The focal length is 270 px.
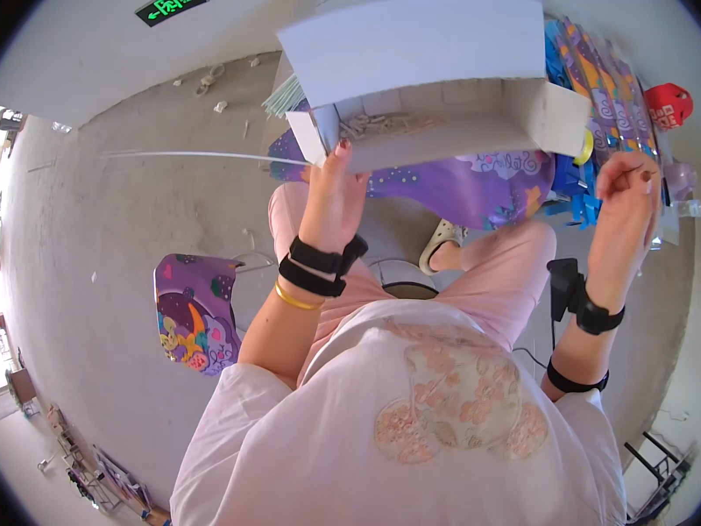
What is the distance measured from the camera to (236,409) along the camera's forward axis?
20.6 centimetres

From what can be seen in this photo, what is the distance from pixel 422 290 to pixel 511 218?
0.889ft

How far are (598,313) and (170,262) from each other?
88.8 cm

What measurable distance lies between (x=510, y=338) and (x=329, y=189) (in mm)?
458

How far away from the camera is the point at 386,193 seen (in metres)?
0.559

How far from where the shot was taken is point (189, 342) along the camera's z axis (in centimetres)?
65.5

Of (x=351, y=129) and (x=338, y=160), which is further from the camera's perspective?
(x=351, y=129)

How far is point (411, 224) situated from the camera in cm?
102.4

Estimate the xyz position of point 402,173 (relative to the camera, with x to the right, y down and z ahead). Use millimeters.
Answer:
(110, -192, 553)

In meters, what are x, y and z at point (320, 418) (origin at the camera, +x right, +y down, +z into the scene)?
(-0.021, 0.106, 0.161)

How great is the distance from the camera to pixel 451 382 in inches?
7.46

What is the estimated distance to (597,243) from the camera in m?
0.174

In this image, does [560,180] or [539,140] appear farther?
[560,180]

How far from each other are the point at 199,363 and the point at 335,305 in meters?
0.496

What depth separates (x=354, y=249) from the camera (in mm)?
339

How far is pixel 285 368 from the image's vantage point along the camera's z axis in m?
0.303

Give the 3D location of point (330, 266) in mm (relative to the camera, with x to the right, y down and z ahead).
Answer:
(-22, 4, 305)

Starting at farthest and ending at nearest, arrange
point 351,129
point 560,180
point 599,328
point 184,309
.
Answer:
point 184,309
point 560,180
point 351,129
point 599,328

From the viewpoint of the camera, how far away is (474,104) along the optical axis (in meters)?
0.253

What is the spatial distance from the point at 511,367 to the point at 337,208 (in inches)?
8.79

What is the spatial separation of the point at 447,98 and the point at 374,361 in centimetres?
29.3

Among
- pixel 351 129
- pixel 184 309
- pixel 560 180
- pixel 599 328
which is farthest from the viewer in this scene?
pixel 184 309
